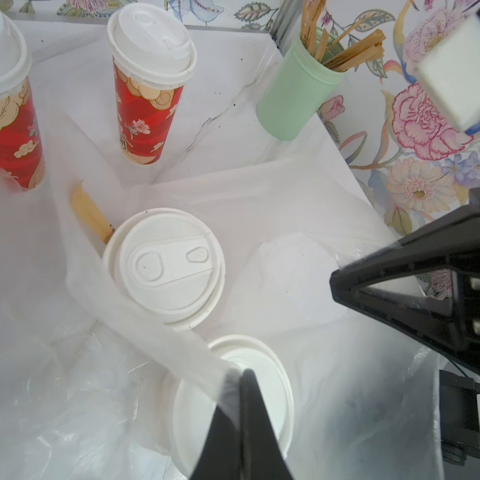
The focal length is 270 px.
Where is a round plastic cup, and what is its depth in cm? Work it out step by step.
Pixel: (150, 41)
Edge pixels: (115, 86), (190, 77)
Span in the image = √((190 - 115)² + (86 - 77)²) = 76 px
Physical span ≈ 7.9 cm
Distance from the camera = focal length · physical span / span in the image = 270 · 7.9 / 76 = 28.1 cm
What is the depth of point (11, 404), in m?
0.261
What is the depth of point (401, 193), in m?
0.611
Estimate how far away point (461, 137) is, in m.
0.498
